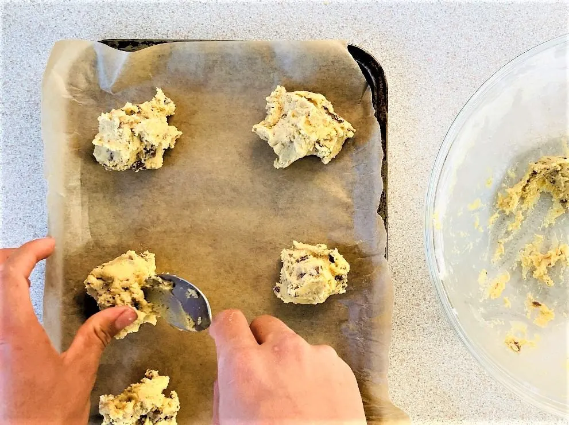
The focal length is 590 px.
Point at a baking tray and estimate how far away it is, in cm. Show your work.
Location: (368, 73)
Opposite edges: (101, 41), (386, 125)
Span in the image = √((386 − 101)² + (125 − 41)²) = 297 px
Physical span ≈ 23.9 cm
Distance from the camera = focal length × physical span ÷ span in the image = 590 × 23.9 ÷ 297 = 47.5 cm
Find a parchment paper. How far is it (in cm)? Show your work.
Location: (214, 204)
Opposite edges: (47, 63), (403, 416)
Span in the image = √((403 − 47)² + (416 − 63)²) = 501 px
Physical span ≈ 39.3 cm
Distance from the camera = focal length × physical span ÷ span in the image = 590 × 39.3 ÷ 501 = 46.3 cm
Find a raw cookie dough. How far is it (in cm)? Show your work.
Location: (302, 127)
Opposite edges: (263, 120), (352, 136)
Span in the image = √((352 − 263)² + (136 − 120)²) = 90 px
Physical span ≈ 6.9 cm
Distance from the camera = focal length × physical span ÷ span in the image = 590 × 6.9 ÷ 90 = 45.2 cm
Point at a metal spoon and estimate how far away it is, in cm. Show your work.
Location: (179, 302)
Opposite edges: (150, 278), (209, 324)
Span in the image = √((209 − 150)² + (324 − 278)²) = 75 px
Physical span ≈ 5.7 cm
Distance from the camera = focal length × physical span ÷ span in the image = 590 × 5.7 ÷ 75 = 44.8 cm
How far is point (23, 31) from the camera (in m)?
0.487
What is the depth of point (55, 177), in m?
0.454
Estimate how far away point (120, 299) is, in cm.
44.8
